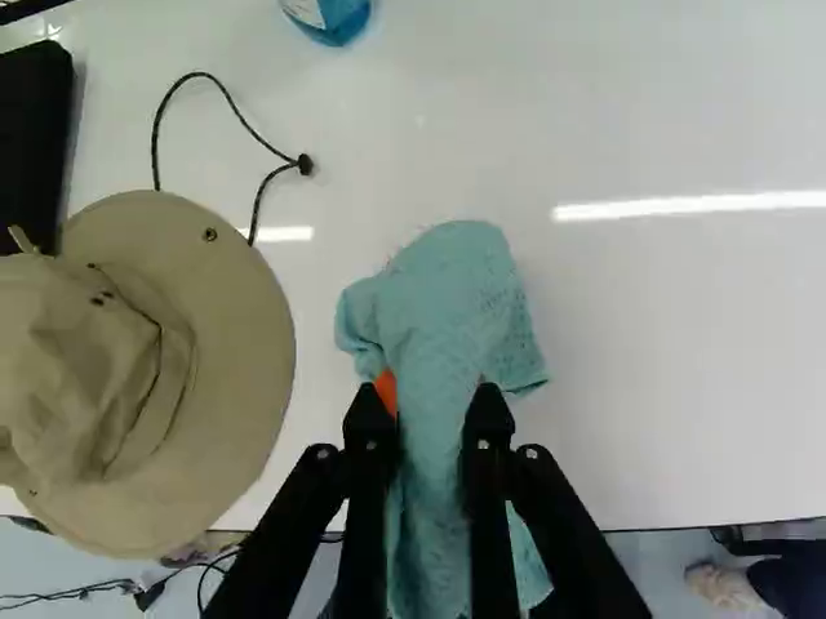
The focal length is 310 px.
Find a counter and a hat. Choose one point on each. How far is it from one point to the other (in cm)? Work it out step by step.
Counter: pixel (670, 335), depth: about 24.0 cm
Hat: pixel (194, 348), depth: about 25.9 cm
Gap across the image: about 38.7 cm
Depth gap = 25.9 - 24.0 = 1.9 cm
Total distance = sqrt(gap across the image^2 + depth gap^2) = sqrt(38.7^2 + 1.9^2) = 38.7 cm
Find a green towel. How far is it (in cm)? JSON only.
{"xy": [445, 303], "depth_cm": 12.7}
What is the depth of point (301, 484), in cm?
11.0
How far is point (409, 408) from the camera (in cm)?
11.5
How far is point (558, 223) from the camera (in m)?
0.259
